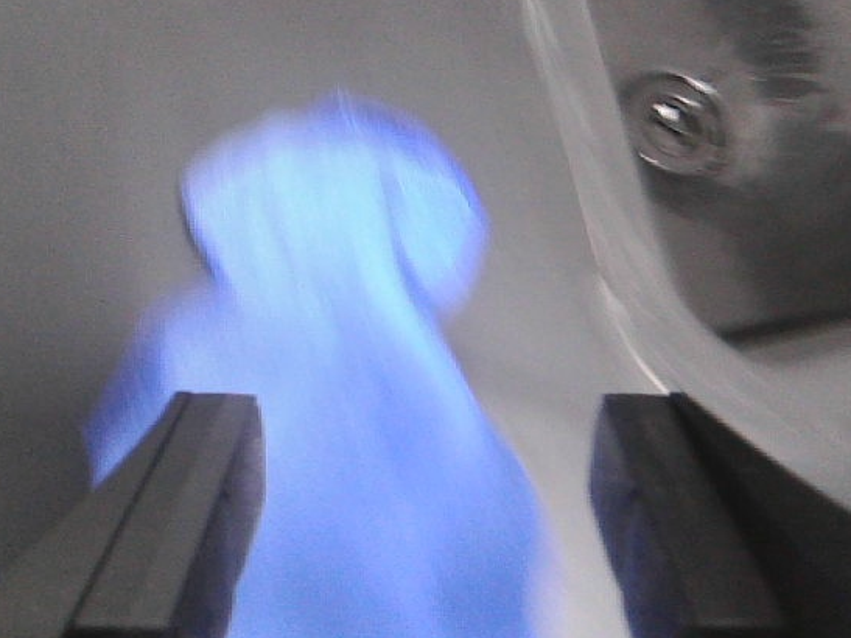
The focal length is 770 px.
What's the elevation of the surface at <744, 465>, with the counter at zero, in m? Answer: Its height is 0.119 metres.
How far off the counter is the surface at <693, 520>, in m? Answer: Its height is 0.119 metres.
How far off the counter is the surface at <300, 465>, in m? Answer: It's 0.000 metres up.
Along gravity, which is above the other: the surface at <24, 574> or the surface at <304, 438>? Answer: It's the surface at <24, 574>.
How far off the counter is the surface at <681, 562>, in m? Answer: Its height is 0.123 metres.
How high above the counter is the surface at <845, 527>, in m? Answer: Its height is 0.131 metres.
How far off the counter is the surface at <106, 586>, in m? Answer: It's 0.115 metres up.
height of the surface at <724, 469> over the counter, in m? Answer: Its height is 0.118 metres.
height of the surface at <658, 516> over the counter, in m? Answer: It's 0.118 metres up.
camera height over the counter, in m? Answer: It's 0.201 metres up.
